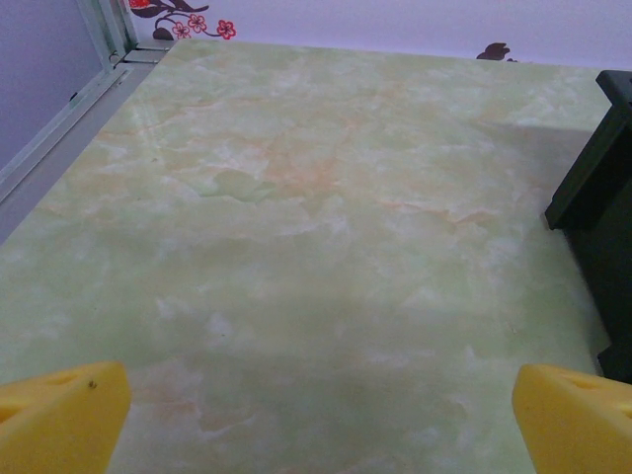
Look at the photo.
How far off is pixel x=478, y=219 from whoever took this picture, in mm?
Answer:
230 millimetres
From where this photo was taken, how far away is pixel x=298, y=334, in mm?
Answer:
180 millimetres
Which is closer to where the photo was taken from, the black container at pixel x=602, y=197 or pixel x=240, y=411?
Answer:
Pixel x=240, y=411
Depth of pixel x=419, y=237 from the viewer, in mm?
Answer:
221 millimetres
